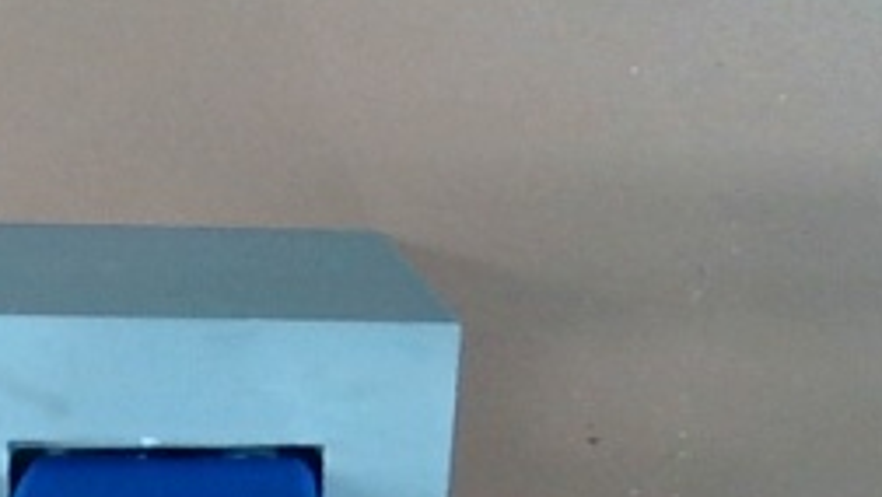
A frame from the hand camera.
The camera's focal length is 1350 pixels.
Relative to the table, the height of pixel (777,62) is 0.000 m.
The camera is 0.279 m above the table.
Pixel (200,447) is 0.072 m above the table.
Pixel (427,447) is 0.078 m above the table.
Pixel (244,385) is 0.078 m above the table.
